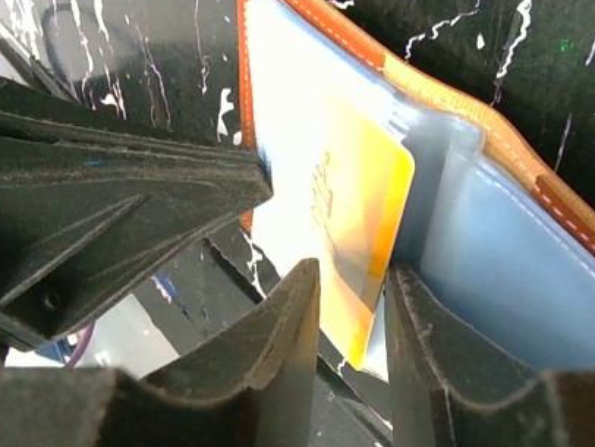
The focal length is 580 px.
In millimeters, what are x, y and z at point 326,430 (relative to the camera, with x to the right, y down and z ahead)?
(13, 89, 251)

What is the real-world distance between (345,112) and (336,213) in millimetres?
29

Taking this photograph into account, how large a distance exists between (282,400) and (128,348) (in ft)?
1.492

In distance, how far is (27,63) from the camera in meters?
0.426

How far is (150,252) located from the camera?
0.183m

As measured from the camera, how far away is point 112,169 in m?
0.156

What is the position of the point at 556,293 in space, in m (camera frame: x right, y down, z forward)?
(0.044, 0.012, 0.094)

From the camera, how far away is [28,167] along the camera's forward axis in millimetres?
146

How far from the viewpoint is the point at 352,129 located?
12.3 centimetres

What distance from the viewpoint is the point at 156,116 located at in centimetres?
26.2

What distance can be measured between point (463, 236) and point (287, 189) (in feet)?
0.213

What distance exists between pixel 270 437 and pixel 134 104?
0.230m

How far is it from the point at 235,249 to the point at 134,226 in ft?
0.248

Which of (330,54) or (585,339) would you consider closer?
(585,339)

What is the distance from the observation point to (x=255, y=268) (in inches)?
9.35

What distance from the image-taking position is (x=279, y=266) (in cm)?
19.1

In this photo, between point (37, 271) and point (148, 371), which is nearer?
point (37, 271)

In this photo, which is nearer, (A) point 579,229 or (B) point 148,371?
(A) point 579,229

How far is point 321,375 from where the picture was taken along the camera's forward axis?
23.4 centimetres

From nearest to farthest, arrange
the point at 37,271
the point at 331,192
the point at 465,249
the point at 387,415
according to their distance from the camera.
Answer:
the point at 465,249 < the point at 331,192 < the point at 37,271 < the point at 387,415

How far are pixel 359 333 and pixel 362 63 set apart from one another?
0.237 feet

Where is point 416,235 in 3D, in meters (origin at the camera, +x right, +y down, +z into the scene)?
(0.026, 0.003, 0.123)

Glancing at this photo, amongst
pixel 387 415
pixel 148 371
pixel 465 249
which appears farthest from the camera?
pixel 148 371
